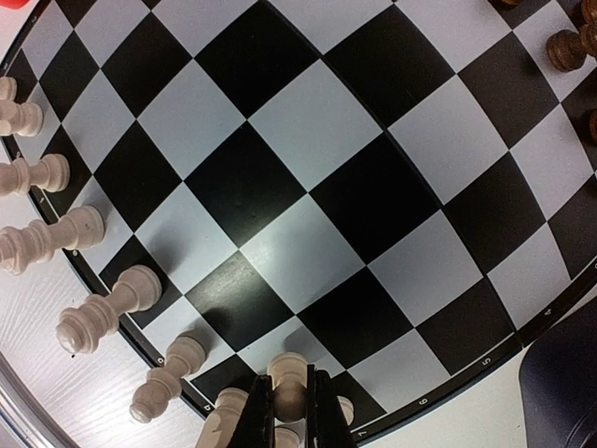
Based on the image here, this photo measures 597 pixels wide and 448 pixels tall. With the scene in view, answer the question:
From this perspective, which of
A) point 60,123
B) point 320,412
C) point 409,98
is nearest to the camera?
point 320,412

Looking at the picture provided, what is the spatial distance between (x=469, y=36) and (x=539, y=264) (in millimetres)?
87

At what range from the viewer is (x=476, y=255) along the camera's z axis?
0.100 meters

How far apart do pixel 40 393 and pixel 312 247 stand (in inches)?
10.48

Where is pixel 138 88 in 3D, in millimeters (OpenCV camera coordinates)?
(-58, -52, 105)

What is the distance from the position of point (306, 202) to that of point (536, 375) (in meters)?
0.131

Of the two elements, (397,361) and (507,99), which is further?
(397,361)

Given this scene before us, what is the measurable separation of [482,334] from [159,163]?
13.9 cm

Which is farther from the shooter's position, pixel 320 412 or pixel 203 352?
pixel 203 352

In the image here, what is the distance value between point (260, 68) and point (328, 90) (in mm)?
24

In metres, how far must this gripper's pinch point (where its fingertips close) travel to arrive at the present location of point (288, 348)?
0.025

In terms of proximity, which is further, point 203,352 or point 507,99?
point 203,352

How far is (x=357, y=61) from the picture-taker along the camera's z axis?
0.093 meters

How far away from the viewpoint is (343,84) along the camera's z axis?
9.5 centimetres

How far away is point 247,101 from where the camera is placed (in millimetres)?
101

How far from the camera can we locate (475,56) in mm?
86

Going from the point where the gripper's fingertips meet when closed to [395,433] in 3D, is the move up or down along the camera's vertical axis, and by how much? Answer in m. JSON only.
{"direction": "down", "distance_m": 0.057}

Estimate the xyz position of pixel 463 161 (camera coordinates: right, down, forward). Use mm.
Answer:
(56, -21, 94)

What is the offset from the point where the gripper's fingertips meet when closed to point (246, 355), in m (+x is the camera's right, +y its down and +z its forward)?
(-0.017, 0.000, 0.028)

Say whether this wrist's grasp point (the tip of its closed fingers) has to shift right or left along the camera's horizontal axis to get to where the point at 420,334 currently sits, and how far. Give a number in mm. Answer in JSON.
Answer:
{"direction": "right", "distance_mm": 49}

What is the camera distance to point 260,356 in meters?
0.120

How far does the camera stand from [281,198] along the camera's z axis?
0.106 m

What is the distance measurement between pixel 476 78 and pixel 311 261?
0.085m

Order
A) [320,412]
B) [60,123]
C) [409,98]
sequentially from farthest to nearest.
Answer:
[60,123] → [409,98] → [320,412]

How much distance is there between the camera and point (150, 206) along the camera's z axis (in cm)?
11.4

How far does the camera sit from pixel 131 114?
0.352ft

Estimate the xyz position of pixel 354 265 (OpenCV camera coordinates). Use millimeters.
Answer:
(21, 14, 107)
